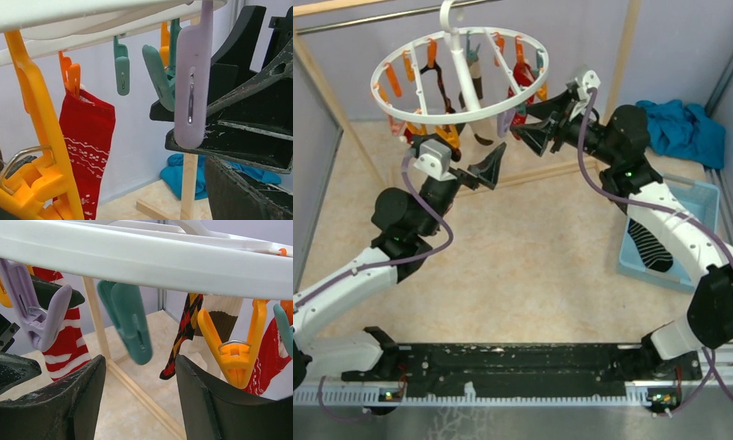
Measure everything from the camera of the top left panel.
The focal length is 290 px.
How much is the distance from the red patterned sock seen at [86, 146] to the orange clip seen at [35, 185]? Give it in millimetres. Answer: 296 mm.
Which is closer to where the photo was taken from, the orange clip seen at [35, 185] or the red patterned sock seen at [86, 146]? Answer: The orange clip.
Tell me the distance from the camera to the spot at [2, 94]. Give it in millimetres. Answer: 527 mm.
